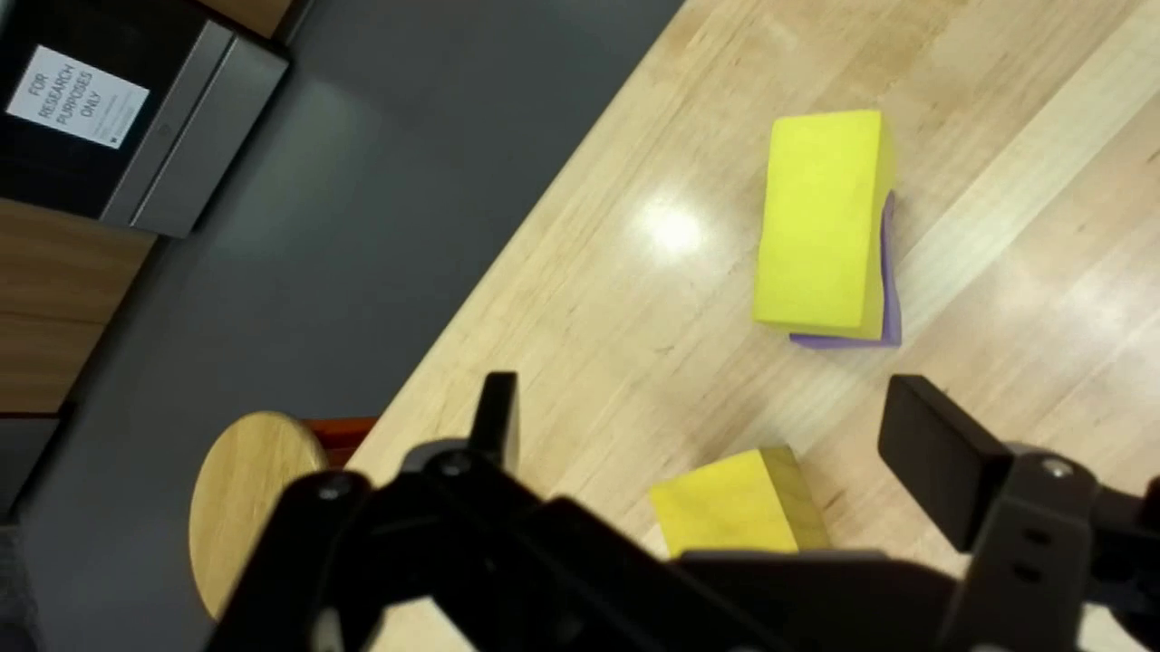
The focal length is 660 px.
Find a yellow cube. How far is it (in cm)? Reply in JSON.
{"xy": [724, 508], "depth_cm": 26.2}
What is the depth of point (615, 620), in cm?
7.5
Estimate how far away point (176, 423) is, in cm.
249.2
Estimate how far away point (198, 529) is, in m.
1.10
